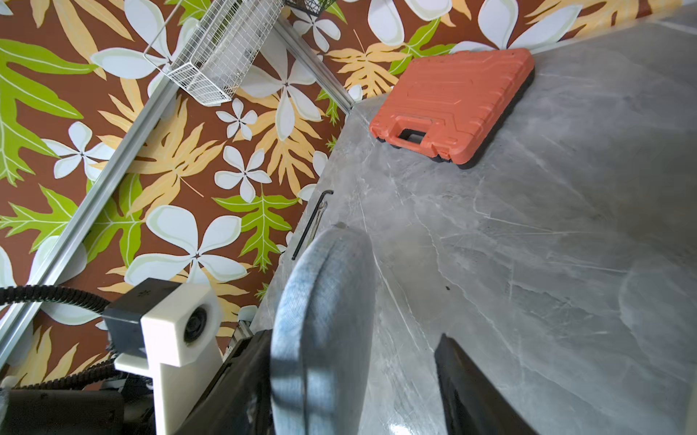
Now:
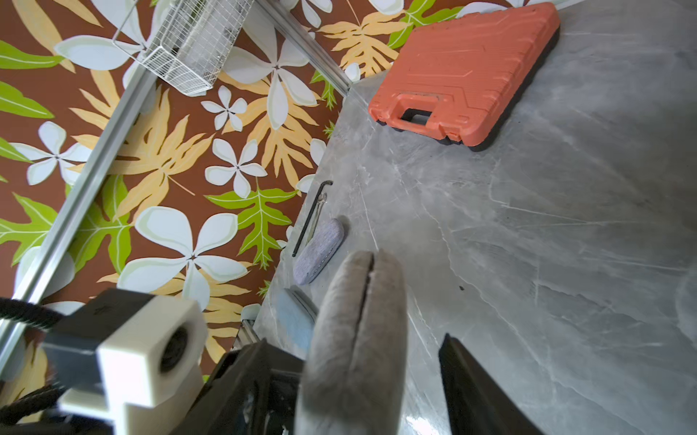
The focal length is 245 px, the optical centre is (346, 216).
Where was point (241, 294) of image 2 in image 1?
[240, 295]
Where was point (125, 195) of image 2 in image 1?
[140, 193]
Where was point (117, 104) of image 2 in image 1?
[141, 109]
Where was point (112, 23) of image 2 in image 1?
[143, 39]
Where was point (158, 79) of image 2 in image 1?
[179, 90]
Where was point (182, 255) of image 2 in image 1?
[187, 252]
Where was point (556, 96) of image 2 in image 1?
[531, 125]
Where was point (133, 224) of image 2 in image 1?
[144, 220]
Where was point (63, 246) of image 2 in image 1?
[79, 237]
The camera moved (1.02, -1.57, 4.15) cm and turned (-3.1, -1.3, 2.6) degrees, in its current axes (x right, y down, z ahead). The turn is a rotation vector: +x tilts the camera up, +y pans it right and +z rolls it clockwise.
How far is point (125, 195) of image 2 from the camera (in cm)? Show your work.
Same point in image 1: (140, 193)
Lens distortion: small
With the camera's turn undone = (140, 193) rotated by (3.1, 1.3, -2.6) degrees = (147, 189)
Shift in x = 147 − 125 = 22 px
Pixels from centre = 147 − 346 = -199 px
Depth = (focal length × move right − pixels from centre × move ahead) ÷ shift = (245 × 1.02 − (-199) × 4.15) ÷ 22 = (249.9 − (-825.85)) ÷ 22 = 1075.75 ÷ 22 = 48.9 cm
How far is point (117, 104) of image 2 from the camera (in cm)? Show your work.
Same point in image 1: (141, 109)
Lens distortion: small
With the camera's turn undone = (141, 109) rotated by (3.1, 1.3, -2.6) degrees = (141, 104)
Shift in x = 141 − 117 = 24 px
Pixels from centre = 141 − 346 = -205 px
Depth = (focal length × move right − pixels from centre × move ahead) ÷ shift = (245 × 1.02 − (-205) × 4.15) ÷ 24 = (249.9 − (-850.75)) ÷ 24 = 1100.65 ÷ 24 = 45.9 cm
